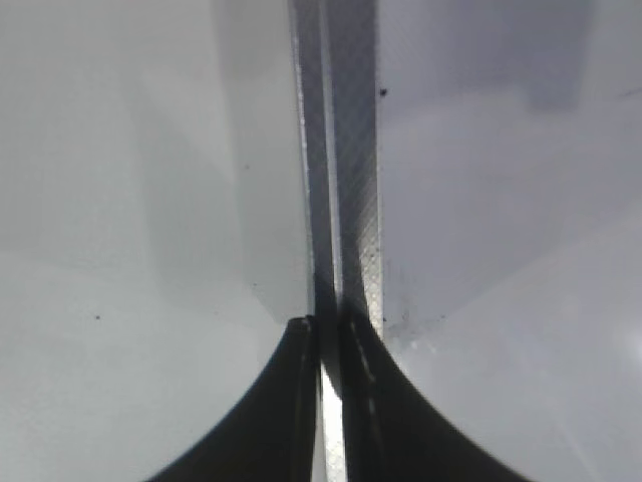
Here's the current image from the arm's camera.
Input: Looking at this photo, is point [284, 409] or point [6, 280] farther from where the picture was taken?
Output: point [6, 280]
Input: Estimate the camera's range to point [201, 168]. Answer in cm.
Output: 15.7 cm
Input: Please tell me the depth of point [228, 462] as seen from the camera. Answer in cm.
Output: 6.4 cm
